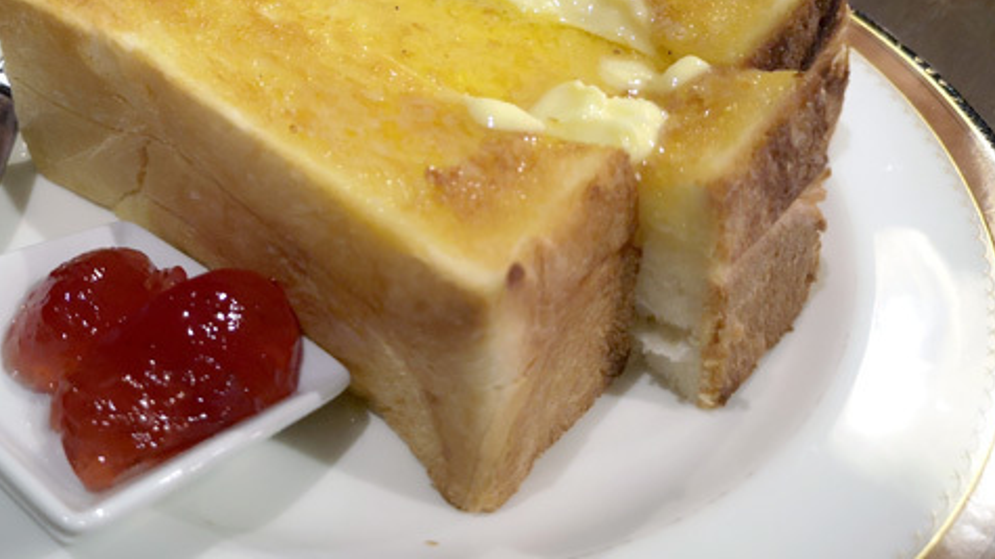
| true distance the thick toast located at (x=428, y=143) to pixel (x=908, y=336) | 9 centimeters |
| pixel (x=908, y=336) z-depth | 25 centimeters |
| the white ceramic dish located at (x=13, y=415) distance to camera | 22 centimeters |
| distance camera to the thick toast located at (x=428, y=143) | 23 centimeters |
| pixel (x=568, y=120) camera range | 24 centimeters |
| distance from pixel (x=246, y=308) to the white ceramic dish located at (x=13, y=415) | 4 centimeters |
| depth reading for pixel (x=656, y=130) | 24 centimeters |
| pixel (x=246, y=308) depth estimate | 22 centimeters |
